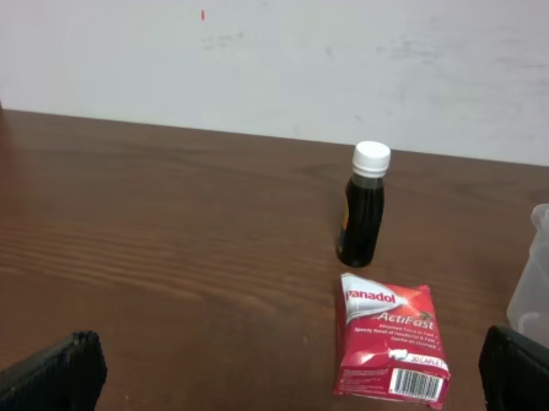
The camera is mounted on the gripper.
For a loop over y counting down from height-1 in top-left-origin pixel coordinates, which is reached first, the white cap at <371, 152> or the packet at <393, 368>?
The packet
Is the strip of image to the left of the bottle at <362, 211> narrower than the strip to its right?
No
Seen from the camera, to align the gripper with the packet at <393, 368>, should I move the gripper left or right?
Right
